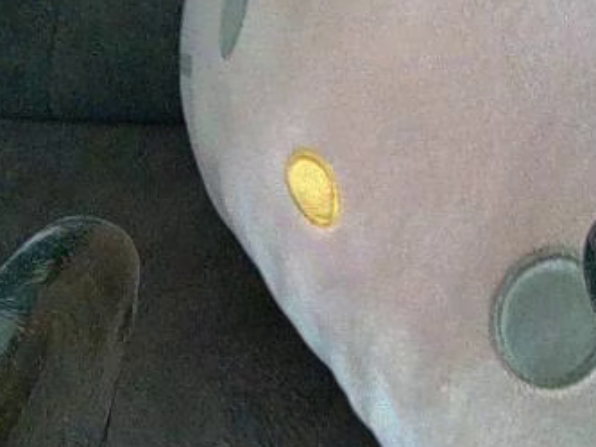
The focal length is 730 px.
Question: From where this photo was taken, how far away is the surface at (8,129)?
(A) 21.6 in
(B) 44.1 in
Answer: (A) 21.6 in

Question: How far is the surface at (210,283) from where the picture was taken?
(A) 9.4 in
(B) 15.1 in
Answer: (B) 15.1 in

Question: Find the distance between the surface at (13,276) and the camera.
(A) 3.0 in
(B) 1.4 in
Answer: (A) 3.0 in

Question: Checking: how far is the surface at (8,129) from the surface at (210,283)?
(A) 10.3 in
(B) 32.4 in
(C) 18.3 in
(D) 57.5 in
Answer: (A) 10.3 in

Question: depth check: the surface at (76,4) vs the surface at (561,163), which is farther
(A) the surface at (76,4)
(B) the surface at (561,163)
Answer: (A) the surface at (76,4)

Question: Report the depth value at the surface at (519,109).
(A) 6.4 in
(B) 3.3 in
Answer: (A) 6.4 in

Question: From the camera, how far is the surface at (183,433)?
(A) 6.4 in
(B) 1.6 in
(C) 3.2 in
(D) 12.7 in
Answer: (D) 12.7 in

